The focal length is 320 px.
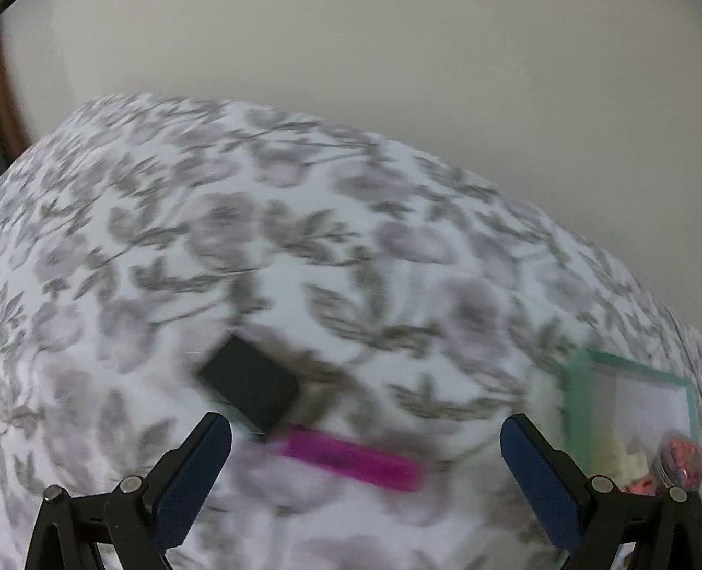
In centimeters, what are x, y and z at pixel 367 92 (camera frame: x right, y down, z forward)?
(1.7, -22.3, 32.1)

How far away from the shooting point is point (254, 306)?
20.7 cm

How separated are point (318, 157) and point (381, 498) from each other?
0.957 feet

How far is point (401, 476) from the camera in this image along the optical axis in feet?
0.507

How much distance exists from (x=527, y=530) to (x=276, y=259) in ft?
0.867

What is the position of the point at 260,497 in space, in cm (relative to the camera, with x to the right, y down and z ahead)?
(-5.2, 11.5, 14.3)

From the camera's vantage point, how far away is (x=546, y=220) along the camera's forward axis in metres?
0.312

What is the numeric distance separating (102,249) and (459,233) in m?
0.313

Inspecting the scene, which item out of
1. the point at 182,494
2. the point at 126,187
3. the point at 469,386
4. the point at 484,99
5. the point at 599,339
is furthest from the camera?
the point at 484,99

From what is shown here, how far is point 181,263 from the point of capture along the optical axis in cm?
21.7

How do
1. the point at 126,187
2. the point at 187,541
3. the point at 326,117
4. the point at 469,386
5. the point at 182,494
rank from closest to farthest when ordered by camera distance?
the point at 182,494 < the point at 187,541 < the point at 469,386 < the point at 126,187 < the point at 326,117

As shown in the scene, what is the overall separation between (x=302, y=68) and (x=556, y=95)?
0.931 ft

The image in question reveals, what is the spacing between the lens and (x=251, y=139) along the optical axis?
1.016ft

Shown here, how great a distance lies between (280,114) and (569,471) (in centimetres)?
41.2

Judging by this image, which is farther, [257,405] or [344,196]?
[344,196]

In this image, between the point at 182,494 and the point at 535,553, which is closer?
the point at 182,494

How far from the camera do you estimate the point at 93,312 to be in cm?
18.4

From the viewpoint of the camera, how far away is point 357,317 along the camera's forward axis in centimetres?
21.3

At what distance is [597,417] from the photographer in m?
0.192

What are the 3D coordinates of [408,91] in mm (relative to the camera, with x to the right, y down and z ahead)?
(60, -216, 305)

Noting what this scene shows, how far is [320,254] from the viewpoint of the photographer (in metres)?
0.237

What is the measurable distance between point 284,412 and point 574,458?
20.4 centimetres

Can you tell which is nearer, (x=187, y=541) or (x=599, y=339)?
(x=187, y=541)
